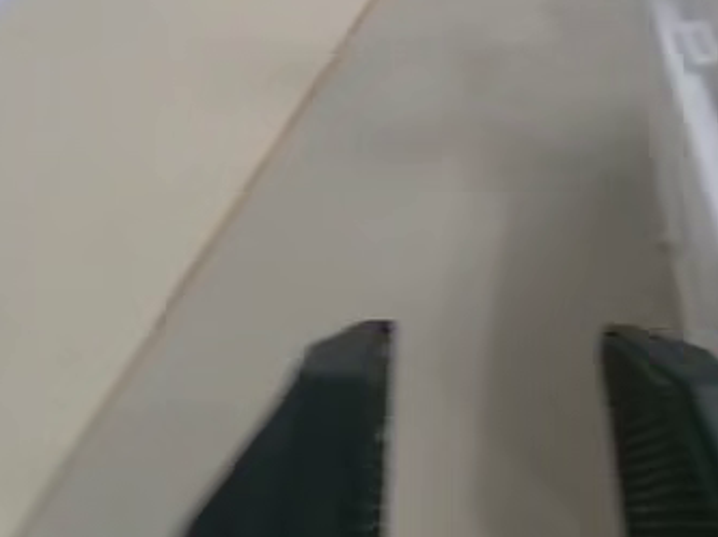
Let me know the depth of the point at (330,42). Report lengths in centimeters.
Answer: 53.8cm.
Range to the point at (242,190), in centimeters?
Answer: 39.7cm.
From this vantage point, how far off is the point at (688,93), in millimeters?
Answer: 215mm.
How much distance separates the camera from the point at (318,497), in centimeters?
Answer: 6.4cm.
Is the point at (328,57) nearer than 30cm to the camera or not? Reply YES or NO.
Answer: NO.
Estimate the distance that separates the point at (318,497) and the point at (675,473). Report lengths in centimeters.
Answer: 3.0cm.
